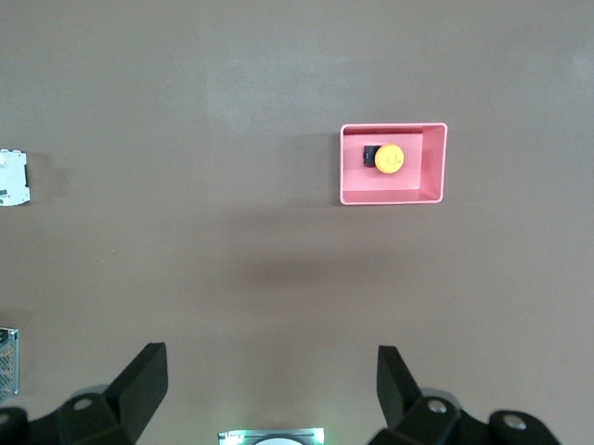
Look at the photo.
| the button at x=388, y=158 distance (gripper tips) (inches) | 14 |
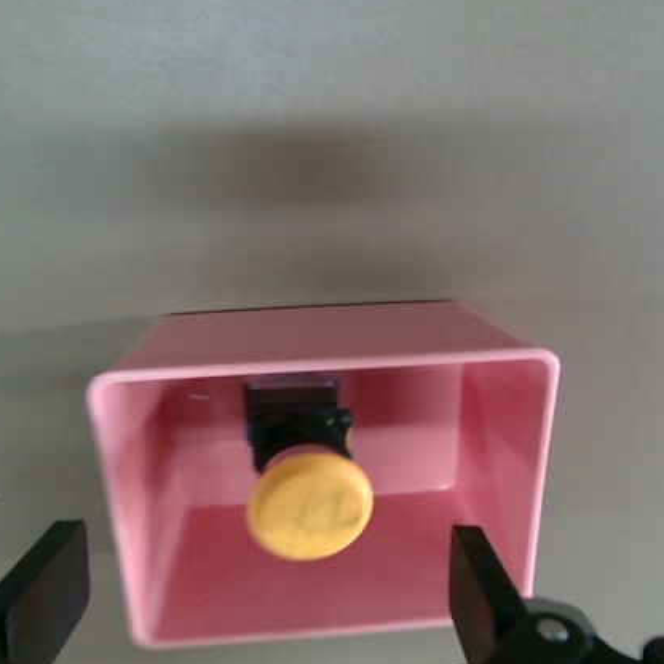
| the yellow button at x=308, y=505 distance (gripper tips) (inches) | 1 |
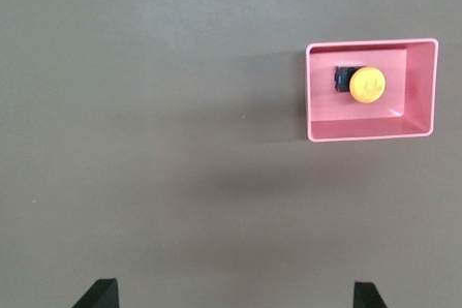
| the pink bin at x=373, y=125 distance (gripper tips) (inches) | 15 |
